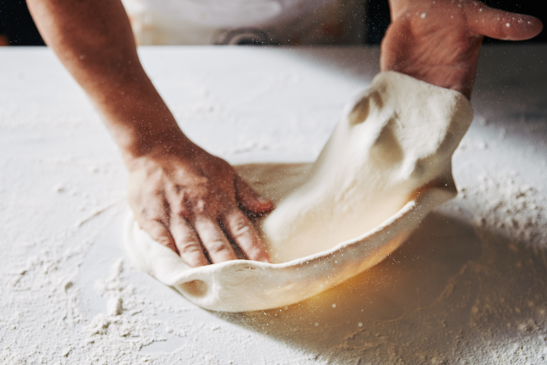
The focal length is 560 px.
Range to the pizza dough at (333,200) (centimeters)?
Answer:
Estimated at 61 cm.
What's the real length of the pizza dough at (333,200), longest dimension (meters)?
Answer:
Around 0.36 m, longest side.
